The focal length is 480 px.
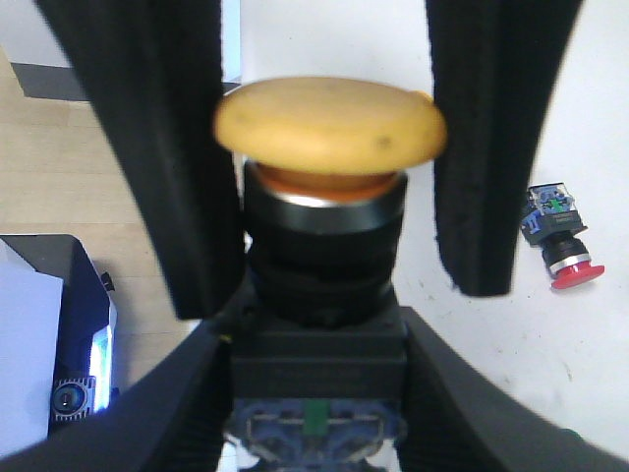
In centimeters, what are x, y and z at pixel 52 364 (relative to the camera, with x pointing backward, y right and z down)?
(-75.6, -40.0, 21.6)

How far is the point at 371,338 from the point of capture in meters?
0.091

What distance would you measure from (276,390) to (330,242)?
33mm

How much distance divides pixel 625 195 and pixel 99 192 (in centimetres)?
103.5

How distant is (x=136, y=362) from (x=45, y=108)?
2.162 ft

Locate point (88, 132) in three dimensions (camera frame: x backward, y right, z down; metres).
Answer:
(-1.182, -0.539, -0.224)

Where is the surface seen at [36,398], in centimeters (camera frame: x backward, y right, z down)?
(-71.5, -40.2, 25.5)

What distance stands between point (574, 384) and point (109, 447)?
1.235 feet

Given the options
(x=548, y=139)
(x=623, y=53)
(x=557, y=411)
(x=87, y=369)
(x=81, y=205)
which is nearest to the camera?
(x=557, y=411)

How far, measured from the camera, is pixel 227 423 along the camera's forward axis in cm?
9.8

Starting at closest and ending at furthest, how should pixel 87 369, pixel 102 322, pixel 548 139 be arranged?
pixel 548 139
pixel 87 369
pixel 102 322

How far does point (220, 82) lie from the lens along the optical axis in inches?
2.90

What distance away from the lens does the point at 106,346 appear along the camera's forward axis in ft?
2.903

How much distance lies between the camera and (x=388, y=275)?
0.310 ft

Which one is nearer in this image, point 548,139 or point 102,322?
point 548,139

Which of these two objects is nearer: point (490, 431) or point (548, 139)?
point (490, 431)

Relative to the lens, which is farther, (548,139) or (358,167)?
(548,139)

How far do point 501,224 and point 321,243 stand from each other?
0.093 feet

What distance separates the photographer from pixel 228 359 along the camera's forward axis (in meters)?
0.095

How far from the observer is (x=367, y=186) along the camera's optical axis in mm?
80

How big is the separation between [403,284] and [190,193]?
304mm

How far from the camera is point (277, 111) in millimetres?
71

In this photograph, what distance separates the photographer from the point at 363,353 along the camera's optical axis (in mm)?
92
